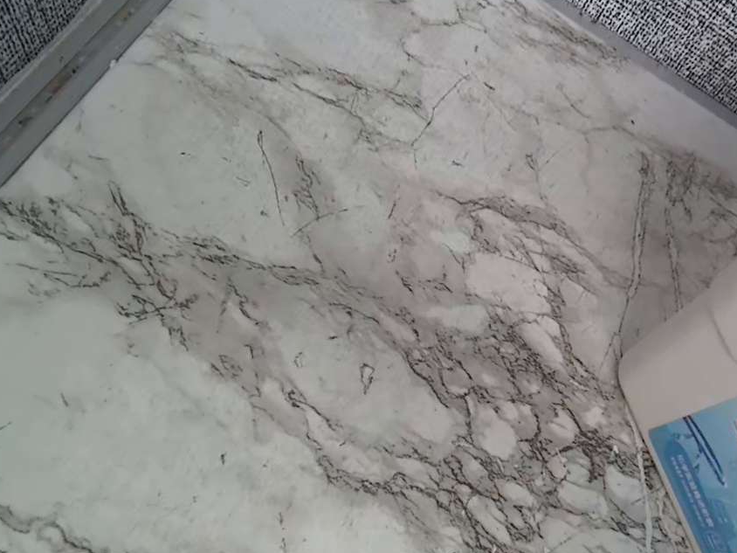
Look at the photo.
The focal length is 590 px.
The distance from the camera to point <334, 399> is 32 centimeters.
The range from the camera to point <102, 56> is 39 centimeters.
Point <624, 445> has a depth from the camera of 34 centimeters.
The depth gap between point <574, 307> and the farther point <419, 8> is 8 centimeters.
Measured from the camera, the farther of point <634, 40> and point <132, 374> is point <634, 40>.
